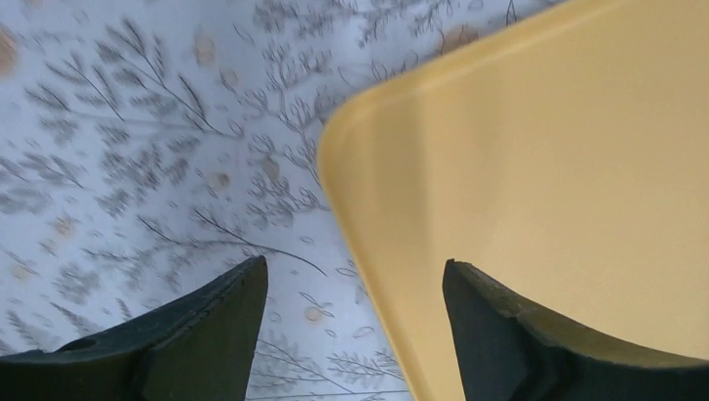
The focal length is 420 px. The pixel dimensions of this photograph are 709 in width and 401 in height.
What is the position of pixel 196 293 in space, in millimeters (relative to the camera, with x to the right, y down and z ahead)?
(-39, 23, 104)

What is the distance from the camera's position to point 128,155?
0.231 m

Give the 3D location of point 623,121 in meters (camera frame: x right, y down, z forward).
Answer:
(0.130, -0.038, 0.202)

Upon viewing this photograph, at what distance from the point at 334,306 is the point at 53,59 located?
20.2 centimetres

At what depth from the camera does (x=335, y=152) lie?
219mm

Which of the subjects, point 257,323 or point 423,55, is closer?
point 257,323

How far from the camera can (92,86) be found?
229 millimetres

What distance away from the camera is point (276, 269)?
23.0 centimetres

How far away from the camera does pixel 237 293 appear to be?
0.114 metres

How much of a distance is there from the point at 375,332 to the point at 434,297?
38mm

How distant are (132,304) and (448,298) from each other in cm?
19.2

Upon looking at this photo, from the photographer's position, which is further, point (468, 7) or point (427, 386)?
point (427, 386)

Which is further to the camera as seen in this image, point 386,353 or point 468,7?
point 386,353

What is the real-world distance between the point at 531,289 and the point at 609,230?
1.90 inches

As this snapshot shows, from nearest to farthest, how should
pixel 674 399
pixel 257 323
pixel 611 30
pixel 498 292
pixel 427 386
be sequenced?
pixel 674 399 < pixel 498 292 < pixel 257 323 < pixel 611 30 < pixel 427 386

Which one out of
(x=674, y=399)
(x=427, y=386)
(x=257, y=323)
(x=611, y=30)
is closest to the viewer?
(x=674, y=399)

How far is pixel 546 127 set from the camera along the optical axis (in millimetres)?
206

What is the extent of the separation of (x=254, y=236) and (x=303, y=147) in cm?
5.5

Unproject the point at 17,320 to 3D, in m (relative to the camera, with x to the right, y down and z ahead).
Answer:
(-0.204, 0.073, 0.252)

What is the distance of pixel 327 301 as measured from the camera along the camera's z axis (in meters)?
0.229

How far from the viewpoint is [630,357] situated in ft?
0.204

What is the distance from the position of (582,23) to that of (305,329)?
20.9 cm

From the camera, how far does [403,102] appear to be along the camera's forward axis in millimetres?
213
